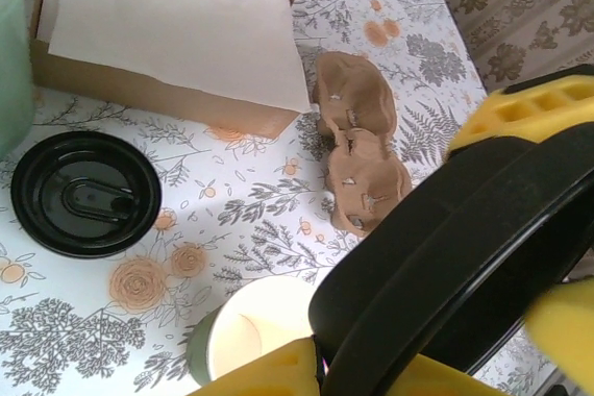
Which way should the camera pan to push the napkin box near (117, 85) out of the frame as quickly as possible: left or right?
Right.
If the camera panned left, would the black lid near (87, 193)'s distance from the centre of the view grow?
No.
Turning the camera which way, right or left, would fail to move the green cup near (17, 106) toward the centre of the frame?
Right.
